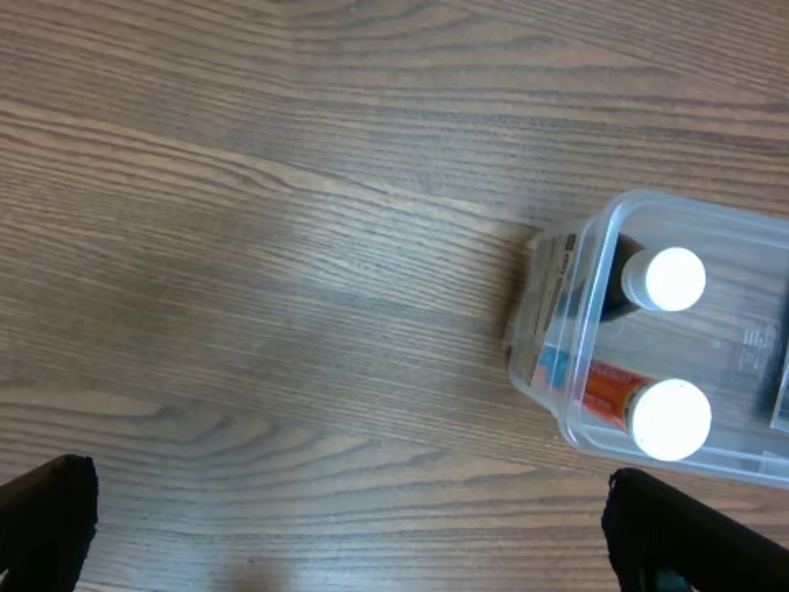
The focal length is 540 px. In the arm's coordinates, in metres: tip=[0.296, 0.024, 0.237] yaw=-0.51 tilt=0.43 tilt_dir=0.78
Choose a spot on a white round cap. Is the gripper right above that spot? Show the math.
White round cap: at (669, 410)
Spot straight below the gripper: (297, 334)
Gap right in the picture ≈ 0.148 m
Gap up in the picture ≈ -0.016 m
Picture right, in the arm's axes = (cos(yaw), sin(yaw)) = (cos(-0.51), sin(-0.51)) = (0.873, -0.488)
Picture up, in the arm's axes = (-sin(yaw), cos(yaw)) = (0.488, 0.873)
Move = gap right * picture right + gap up * picture up = 0.148 * (0.873, -0.488) + (-0.016) * (0.488, 0.873) = (0.121, -0.086) m
Goal = tip + move = (0.296, 0.024) + (0.121, -0.086) = (0.417, -0.062) m
Length of the move = sqrt(0.121^2 + (-0.086)^2) = 0.148 m
Lined up (within 0.02 m)? 0.148 >= 0.02, so no
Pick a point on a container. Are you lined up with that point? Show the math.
Container: at (710, 344)
Spot straight below the gripper: (297, 334)
Gap right in the picture ≈ 0.290 m
Gap up in the picture ≈ -0.008 m
Picture right, in the arm's axes = (cos(yaw), sin(yaw)) = (cos(-0.51), sin(-0.51)) = (0.873, -0.488)
Picture up, in the arm's axes = (-sin(yaw), cos(yaw)) = (0.488, 0.873)
Move = gap right * picture right + gap up * picture up = 0.290 * (0.873, -0.488) + (-0.008) * (0.488, 0.873) = (0.249, -0.149) m
Goal = tip + move = (0.296, 0.024) + (0.249, -0.149) = (0.545, -0.125) m
Length of the move = sqrt(0.249^2 + (-0.149)^2) = 0.290 m
Lined up (within 0.02 m)? 0.290 >= 0.02, so no
